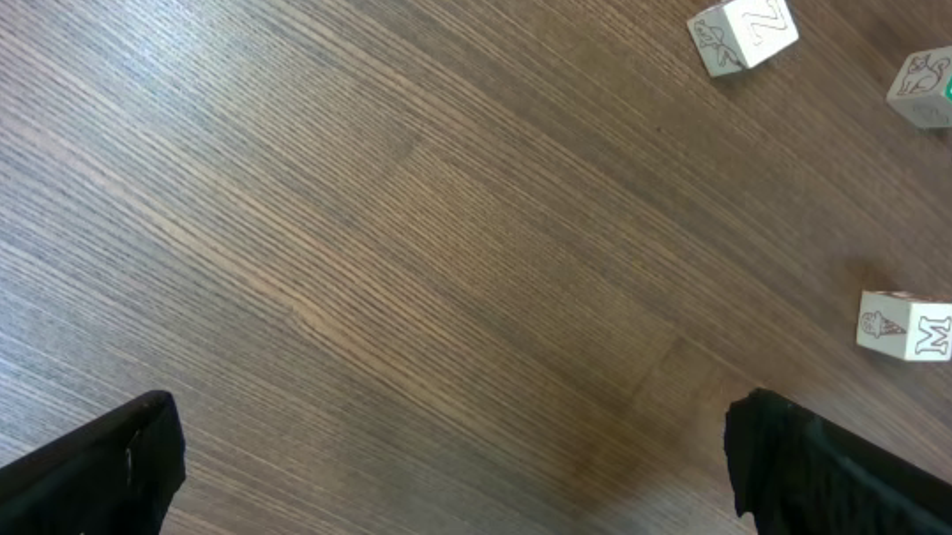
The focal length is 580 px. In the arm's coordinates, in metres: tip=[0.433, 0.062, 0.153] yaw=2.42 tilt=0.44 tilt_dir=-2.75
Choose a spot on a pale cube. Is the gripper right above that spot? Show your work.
Pale cube: pixel (908, 322)
Where the gripper would land: (385, 270)
Offset right in the picture: about 0.258 m
Offset up in the picture: about -0.026 m
Picture right, in the arm's axes = (cos(yaw), sin(yaw)) = (cos(2.42), sin(2.42)) = (-0.751, 0.661)
Picture up, in the arm's axes = (-sin(yaw), cos(yaw)) = (-0.661, -0.751)
Move = offset right * picture right + offset up * picture up = 0.258 * (-0.751, 0.661) + (-0.026) * (-0.661, -0.751) = (-0.177, 0.190) m
Target = tip + move = (0.433, 0.062) + (-0.177, 0.190) = (0.256, 0.252) m
Distance to move = sqrt((-0.177)^2 + 0.190^2) = 0.260 m
Lined up (within 0.02 m)? 0.260 >= 0.02, so no
